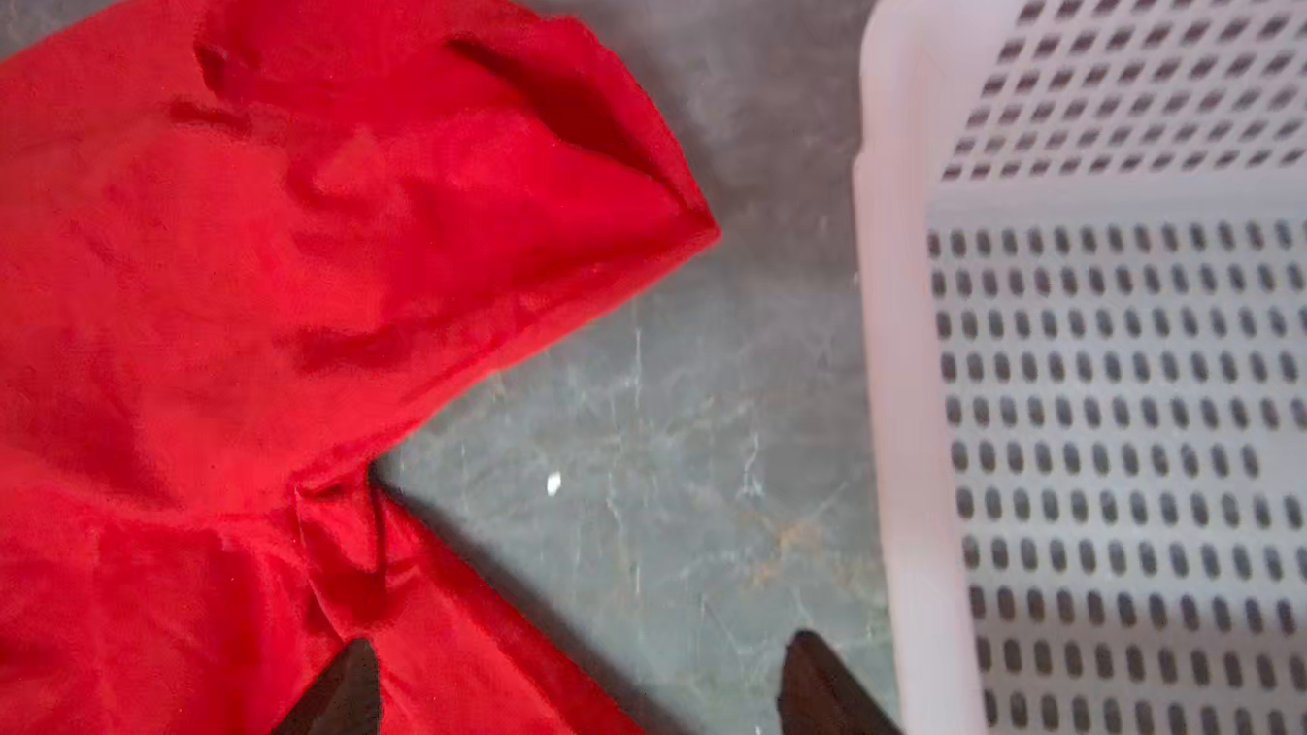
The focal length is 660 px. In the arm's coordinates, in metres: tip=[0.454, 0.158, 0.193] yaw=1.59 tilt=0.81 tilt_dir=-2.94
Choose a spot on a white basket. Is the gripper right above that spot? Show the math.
White basket: pixel (900, 358)
Going straight down, the gripper lands at: (649, 589)
Error right in the picture ≈ 0.073 m
Error up in the picture ≈ 0.057 m
Picture right, in the arm's axes = (cos(yaw), sin(yaw)) = (cos(1.59), sin(1.59)) = (-0.019, 1.000)
Picture up, in the arm's axes = (-sin(yaw), cos(yaw)) = (-1.000, -0.019)
Move = error right × picture right + error up × picture up = 0.073 × (-0.019, 1.000) + 0.057 × (-1.000, -0.019) = (-0.058, 0.072) m
New position = tip + move = (0.454, 0.158) + (-0.058, 0.072) = (0.396, 0.230) m
Distance to move = √((-0.058)² + 0.072²) = 0.092 m
Lined up (within 0.02 m)? 0.092 ≥ 0.02, so no
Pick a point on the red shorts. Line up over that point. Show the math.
Red shorts: pixel (133, 298)
Going straight down, the gripper lands at: (649, 589)
Error right in the picture ≈ -0.225 m
Error up in the picture ≈ 0.117 m
Picture right, in the arm's axes = (cos(yaw), sin(yaw)) = (cos(1.59), sin(1.59)) = (-0.019, 1.000)
Picture up, in the arm's axes = (-sin(yaw), cos(yaw)) = (-1.000, -0.019)
Move = error right × picture right + error up × picture up = -0.225 × (-0.019, 1.000) + 0.117 × (-1.000, -0.019) = (-0.113, -0.227) m
New position = tip + move = (0.454, 0.158) + (-0.113, -0.227) = (0.341, -0.069) m
Distance to move = √((-0.113)² + (-0.227)²) = 0.254 m
Lined up to begin with (within 0.02 m)? 0.254 ≥ 0.02, so no
